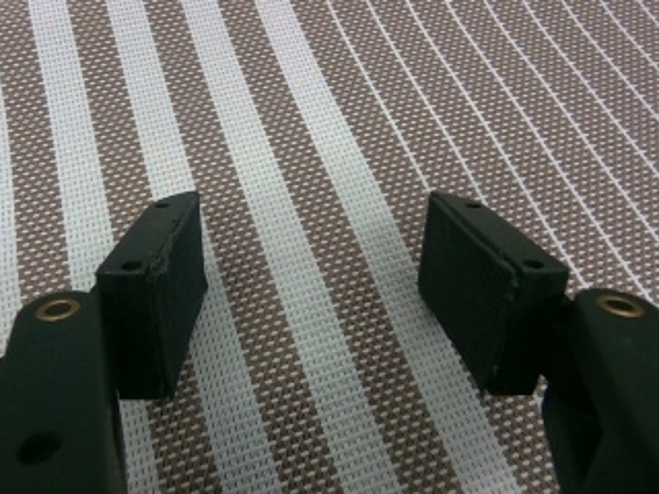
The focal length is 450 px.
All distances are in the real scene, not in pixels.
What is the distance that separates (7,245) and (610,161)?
0.588 feet

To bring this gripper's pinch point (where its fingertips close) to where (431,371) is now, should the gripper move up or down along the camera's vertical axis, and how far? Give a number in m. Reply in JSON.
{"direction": "down", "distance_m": 0.035}

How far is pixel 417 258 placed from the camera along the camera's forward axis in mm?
126

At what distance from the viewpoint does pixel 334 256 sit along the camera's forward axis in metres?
0.12

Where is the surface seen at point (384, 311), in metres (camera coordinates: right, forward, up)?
(0.014, 0.117, -0.017)

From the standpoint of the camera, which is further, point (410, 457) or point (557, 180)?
point (557, 180)

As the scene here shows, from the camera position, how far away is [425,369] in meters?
0.11

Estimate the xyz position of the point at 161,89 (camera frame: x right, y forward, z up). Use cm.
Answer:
(-5.4, 13.9, 5.1)

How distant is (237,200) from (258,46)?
0.06 metres

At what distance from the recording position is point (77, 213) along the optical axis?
4.65 inches

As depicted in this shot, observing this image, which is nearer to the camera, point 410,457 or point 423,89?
point 410,457

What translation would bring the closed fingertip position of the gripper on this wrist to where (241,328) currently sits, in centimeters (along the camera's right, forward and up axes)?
(-1.7, 0.4, -2.5)

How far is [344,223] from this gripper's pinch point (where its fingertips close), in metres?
0.02

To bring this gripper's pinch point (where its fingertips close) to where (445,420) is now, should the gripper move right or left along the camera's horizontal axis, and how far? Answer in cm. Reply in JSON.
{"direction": "right", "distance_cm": 3.2}

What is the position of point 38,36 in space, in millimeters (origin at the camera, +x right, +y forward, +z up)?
(-100, 143, 72)

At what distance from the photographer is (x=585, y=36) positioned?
172 millimetres

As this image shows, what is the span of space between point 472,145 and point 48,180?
12.8 cm

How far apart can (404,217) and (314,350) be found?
0.153ft

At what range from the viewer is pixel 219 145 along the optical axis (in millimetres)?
133

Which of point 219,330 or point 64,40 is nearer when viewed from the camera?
point 219,330

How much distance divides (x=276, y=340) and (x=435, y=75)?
104mm

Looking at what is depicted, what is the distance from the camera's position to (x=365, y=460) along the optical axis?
0.10m

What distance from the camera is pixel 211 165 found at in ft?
0.42

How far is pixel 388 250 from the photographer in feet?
0.41
